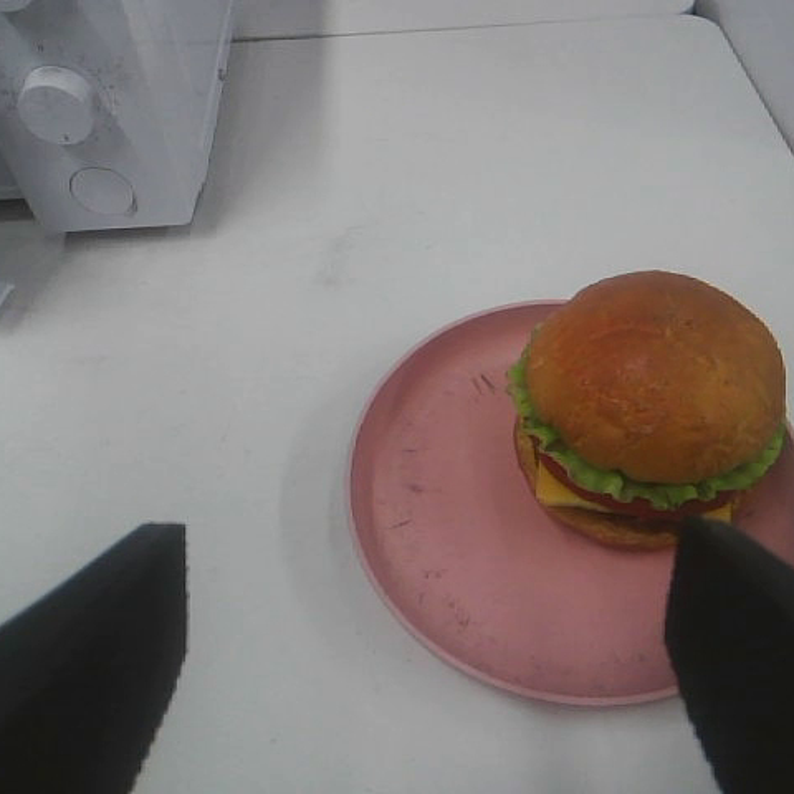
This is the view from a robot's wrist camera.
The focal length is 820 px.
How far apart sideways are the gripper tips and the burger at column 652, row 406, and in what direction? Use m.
Looks like 0.090 m right.
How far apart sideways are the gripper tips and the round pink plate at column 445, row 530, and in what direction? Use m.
Looks like 0.013 m right.
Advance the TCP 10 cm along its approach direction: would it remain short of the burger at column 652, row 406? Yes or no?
Yes.
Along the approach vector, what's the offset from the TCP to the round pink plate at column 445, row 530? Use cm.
22.7 cm forward.
